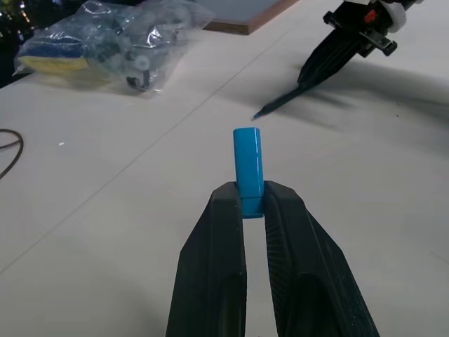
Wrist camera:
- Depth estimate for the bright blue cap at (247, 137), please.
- 4.1 in
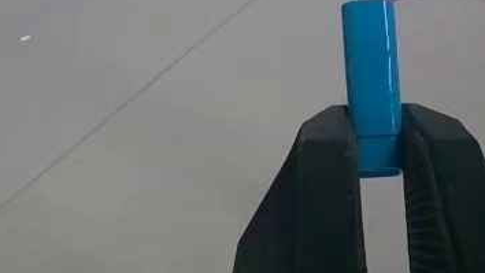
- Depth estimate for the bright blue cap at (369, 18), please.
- 4.1 in
